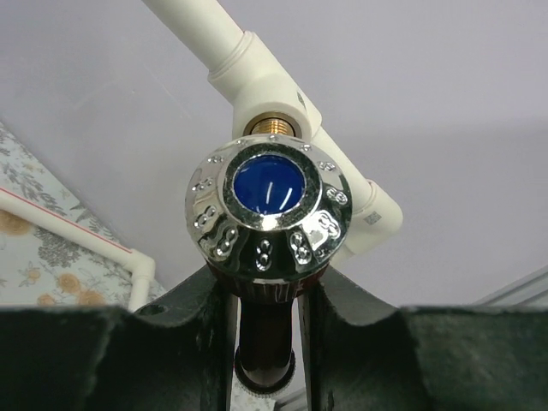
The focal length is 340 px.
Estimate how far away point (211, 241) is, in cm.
8.0
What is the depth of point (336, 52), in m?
0.424
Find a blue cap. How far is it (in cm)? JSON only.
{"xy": [269, 181], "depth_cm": 8.5}
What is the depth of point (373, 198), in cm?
22.8
